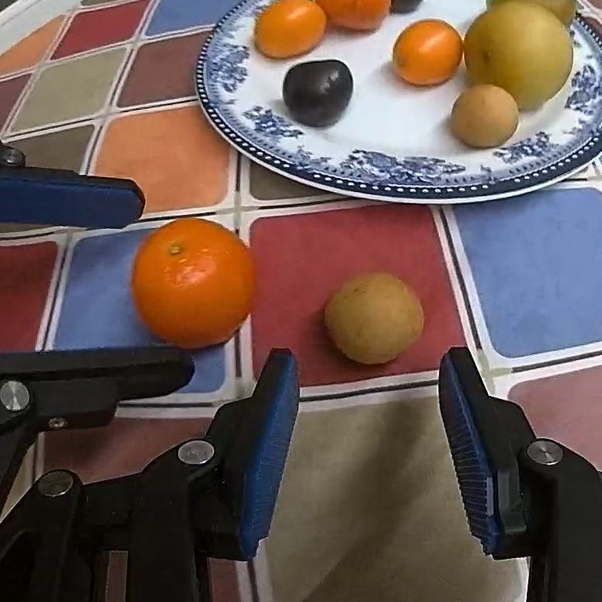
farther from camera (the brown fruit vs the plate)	plate
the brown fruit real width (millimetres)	27
